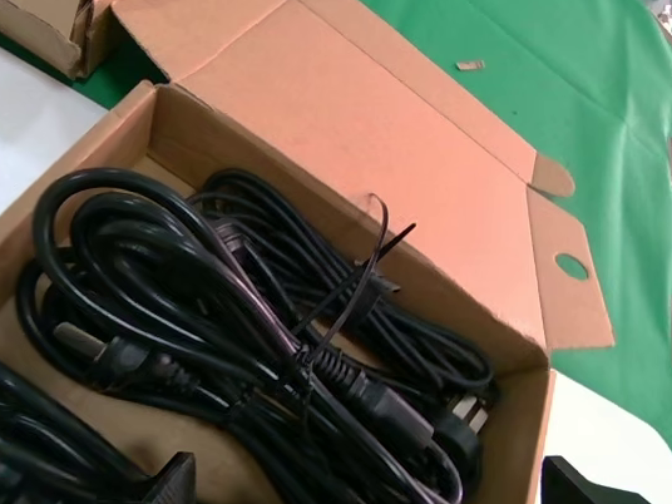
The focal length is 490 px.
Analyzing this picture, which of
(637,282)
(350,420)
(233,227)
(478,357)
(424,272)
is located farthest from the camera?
(637,282)

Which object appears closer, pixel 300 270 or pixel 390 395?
pixel 390 395

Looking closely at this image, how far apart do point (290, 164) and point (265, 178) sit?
0.051ft

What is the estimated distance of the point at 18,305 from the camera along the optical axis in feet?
0.615

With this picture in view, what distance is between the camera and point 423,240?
257 millimetres

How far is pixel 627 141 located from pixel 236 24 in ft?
1.416

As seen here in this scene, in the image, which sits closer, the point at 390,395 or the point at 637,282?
the point at 390,395

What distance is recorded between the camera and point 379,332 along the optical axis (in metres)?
0.251

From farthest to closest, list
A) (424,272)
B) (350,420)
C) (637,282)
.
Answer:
(637,282)
(424,272)
(350,420)

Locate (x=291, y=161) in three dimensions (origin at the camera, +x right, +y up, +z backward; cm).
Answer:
(-2.1, 4.3, -23.1)

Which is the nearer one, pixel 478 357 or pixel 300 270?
pixel 300 270

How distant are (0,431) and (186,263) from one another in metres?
0.081

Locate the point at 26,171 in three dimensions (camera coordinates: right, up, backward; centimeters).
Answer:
(-14.1, 3.7, -22.3)

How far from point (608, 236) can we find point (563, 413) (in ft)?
0.620

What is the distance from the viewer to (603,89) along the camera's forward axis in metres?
0.527

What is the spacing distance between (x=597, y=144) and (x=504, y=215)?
22.3cm

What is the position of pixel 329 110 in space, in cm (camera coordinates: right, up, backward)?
(-0.4, 8.0, -28.1)

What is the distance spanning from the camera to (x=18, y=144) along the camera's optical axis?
0.225 metres

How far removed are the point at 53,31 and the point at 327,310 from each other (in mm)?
179

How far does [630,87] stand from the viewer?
55.6 centimetres

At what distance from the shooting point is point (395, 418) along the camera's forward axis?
0.661 feet

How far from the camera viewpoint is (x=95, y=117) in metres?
0.247

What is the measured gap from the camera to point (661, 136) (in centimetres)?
55.5
